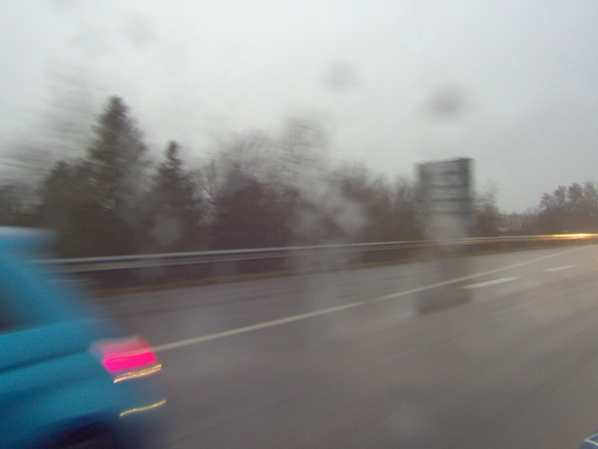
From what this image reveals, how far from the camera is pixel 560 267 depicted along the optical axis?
15469mm

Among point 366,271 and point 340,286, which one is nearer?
point 340,286

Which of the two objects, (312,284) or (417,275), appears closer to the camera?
(312,284)

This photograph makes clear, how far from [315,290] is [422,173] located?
1726 centimetres

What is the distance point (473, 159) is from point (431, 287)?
14.8 metres

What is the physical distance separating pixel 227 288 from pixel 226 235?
7152 millimetres

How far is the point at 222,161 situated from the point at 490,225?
62.6ft

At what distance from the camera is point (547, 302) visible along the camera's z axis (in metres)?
8.89

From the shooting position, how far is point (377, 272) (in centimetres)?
1302

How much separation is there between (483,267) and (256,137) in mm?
19749

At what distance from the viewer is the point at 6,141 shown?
1035cm

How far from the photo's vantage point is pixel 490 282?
11639mm

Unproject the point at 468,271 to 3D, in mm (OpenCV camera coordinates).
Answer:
(4966, 1335, 13896)

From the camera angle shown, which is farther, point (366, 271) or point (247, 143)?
point (247, 143)

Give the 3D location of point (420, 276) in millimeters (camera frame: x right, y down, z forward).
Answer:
(3193, 1339, 12342)

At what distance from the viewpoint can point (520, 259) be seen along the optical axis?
18.6 meters

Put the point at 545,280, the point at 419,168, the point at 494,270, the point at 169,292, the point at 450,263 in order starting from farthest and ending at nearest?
the point at 419,168, the point at 450,263, the point at 494,270, the point at 545,280, the point at 169,292

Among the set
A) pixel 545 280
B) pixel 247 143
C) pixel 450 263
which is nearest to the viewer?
pixel 545 280

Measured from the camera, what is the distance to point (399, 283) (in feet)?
35.9

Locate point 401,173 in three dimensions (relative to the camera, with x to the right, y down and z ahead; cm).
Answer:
(991, -478, 4500)

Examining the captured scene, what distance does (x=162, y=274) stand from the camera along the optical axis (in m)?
15.4

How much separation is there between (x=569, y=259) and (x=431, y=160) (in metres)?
8.06

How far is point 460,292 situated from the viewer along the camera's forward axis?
9792 mm
